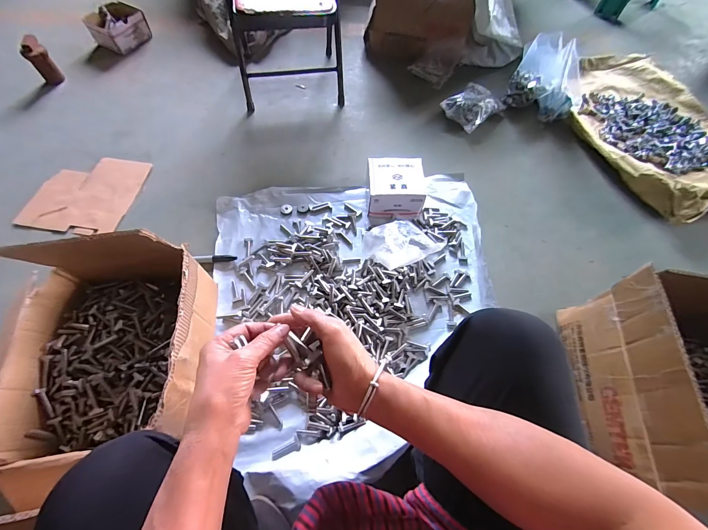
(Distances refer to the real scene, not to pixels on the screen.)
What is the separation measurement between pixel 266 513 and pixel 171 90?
128.0 centimetres

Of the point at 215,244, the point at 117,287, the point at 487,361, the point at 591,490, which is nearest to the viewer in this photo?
the point at 591,490

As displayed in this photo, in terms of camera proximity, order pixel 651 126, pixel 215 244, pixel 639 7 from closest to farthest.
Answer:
1. pixel 215 244
2. pixel 651 126
3. pixel 639 7

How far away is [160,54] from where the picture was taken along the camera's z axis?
3.983 feet

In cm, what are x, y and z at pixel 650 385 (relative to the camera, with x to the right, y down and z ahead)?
(45.1, 18.4, 47.8)

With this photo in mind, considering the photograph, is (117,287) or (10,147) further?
(10,147)

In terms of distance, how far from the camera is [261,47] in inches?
46.95

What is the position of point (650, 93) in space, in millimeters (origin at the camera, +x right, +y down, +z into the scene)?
(1066, -616, 1127)

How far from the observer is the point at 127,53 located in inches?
47.02

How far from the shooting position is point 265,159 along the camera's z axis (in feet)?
3.090

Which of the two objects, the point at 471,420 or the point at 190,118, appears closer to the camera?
the point at 471,420

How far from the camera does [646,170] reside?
85.6 cm

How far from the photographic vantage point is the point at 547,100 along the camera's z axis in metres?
1.041

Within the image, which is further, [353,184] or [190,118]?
[190,118]

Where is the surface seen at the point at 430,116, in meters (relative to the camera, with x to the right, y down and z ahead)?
(0.261, -0.506, 1.069)

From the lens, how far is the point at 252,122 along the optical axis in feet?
3.340

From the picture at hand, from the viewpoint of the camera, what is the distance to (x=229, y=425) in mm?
261

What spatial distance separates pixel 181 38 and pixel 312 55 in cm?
55.5

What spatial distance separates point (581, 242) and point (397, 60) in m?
0.905

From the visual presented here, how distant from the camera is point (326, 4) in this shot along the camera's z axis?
0.858m

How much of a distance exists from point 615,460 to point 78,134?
1538 mm

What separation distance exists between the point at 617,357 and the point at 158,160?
3.966 ft

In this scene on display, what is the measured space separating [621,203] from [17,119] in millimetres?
1837
